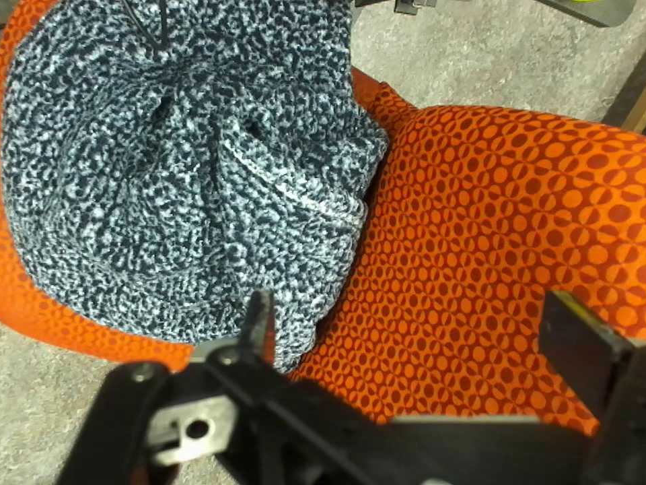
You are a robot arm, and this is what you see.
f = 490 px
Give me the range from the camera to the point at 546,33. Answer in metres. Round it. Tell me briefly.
The depth of the point at 546,33 is 1.23 metres.
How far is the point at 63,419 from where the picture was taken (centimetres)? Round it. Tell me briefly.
Relative to the camera, the point at 63,419 sits at a depth of 131 centimetres.
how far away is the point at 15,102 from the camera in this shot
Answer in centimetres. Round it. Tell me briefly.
The z-distance from the camera to the point at 15,102 is 50 centimetres.
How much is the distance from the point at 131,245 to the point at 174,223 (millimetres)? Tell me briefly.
The point at 131,245 and the point at 174,223 are 59 millimetres apart.
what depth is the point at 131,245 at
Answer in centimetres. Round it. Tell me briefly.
The camera is separated from the point at 131,245 by 50 centimetres.
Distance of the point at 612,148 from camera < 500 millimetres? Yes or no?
yes
